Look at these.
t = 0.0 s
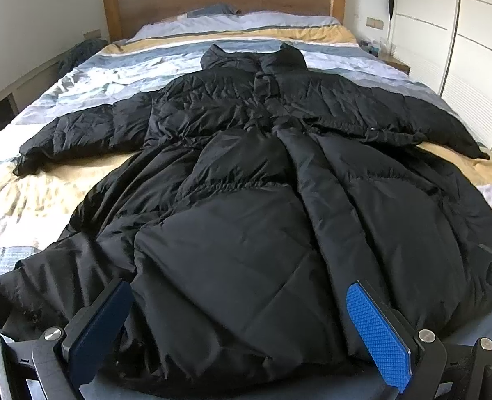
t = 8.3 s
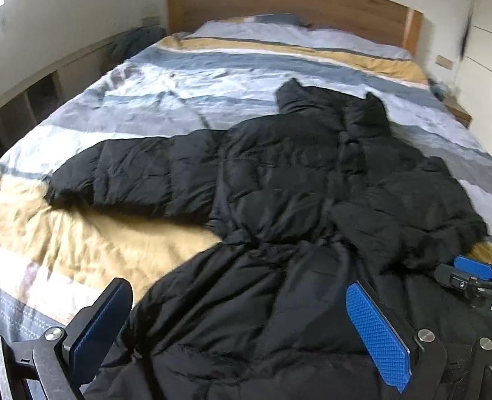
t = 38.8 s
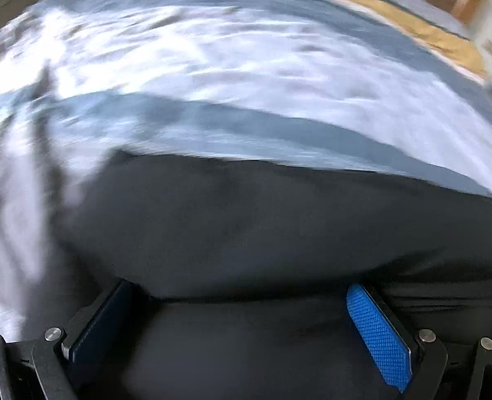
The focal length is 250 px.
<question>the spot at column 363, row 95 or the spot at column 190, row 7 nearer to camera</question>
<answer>That's the spot at column 363, row 95.</answer>
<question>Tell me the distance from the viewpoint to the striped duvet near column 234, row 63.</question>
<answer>Around 30.5cm.</answer>
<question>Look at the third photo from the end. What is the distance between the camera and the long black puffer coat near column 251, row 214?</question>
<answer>Around 20.7cm.</answer>
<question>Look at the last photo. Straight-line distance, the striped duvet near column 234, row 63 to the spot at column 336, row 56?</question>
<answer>Just about 19.1cm.</answer>
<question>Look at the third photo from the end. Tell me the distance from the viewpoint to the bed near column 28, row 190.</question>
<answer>About 36.5cm.</answer>
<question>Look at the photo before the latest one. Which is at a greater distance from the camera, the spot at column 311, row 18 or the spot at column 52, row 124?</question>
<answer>The spot at column 311, row 18, it's more distant.</answer>
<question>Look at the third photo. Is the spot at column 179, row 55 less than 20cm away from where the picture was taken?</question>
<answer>No</answer>
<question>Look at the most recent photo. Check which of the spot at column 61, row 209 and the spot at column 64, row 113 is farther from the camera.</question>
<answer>The spot at column 64, row 113 is farther.</answer>
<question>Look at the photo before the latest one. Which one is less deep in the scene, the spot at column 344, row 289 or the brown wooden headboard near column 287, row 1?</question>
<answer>The spot at column 344, row 289 is nearer the lens.</answer>
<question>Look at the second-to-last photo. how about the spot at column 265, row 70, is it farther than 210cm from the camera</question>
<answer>No</answer>
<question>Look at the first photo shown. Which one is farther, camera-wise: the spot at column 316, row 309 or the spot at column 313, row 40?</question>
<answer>My answer is the spot at column 313, row 40.</answer>
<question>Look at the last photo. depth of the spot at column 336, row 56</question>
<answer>36.2cm from the camera.</answer>
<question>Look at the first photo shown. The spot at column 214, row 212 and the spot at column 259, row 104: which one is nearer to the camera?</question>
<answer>I'd say the spot at column 214, row 212.</answer>
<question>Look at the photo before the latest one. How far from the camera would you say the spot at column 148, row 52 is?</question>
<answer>It's about 109.6cm away.</answer>
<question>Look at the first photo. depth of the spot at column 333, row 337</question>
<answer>It's about 13.5cm away.</answer>
